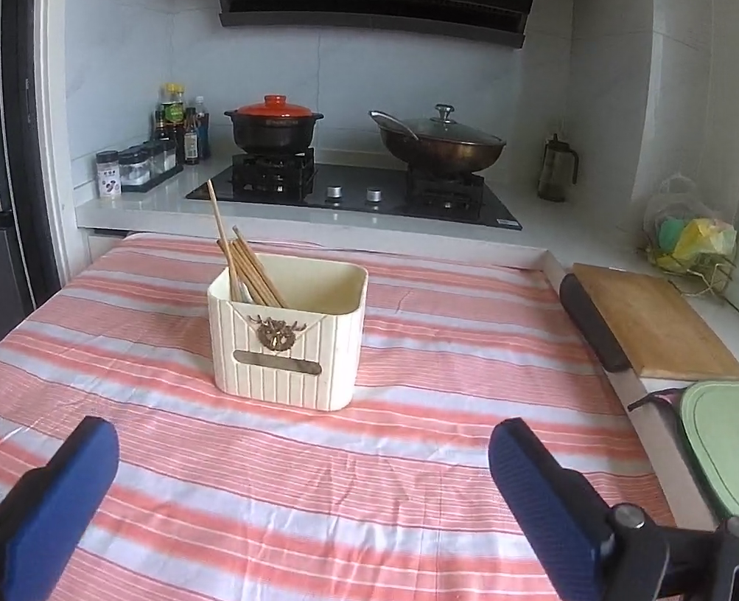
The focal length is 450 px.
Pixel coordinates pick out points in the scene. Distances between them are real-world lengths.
What's the distance between point (308, 134) and point (2, 199)?
78.6 centimeters
what is distance of point (308, 134) to the camera
107.7 centimeters
Guess how far point (499, 102) is from the lens.
126.7 centimeters
Estimate how far from the lens point (339, 555) is.
33.6 centimeters
Which is farther away in this picture, point (310, 88) or point (356, 346)?
point (310, 88)
